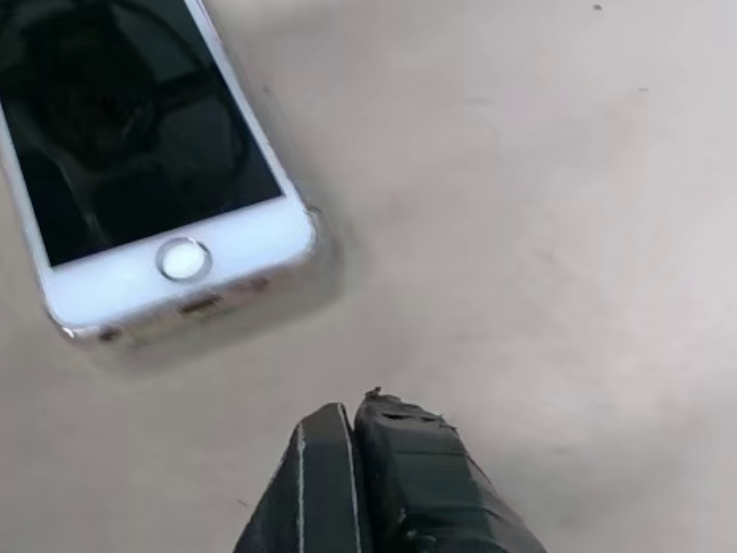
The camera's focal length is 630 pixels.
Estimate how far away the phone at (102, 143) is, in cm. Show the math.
Actual size ≈ 5.7 cm
Endpoints: (7, 176), (244, 96)
Size in pixels = √((244 − 7)² + (176 − 96)²) = 250 px
Distance = focal length × actual size / size in pixels = 630 × 5.7 / 250 = 14.4 cm
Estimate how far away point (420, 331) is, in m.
0.134
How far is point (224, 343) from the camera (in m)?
0.131
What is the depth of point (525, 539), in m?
0.065
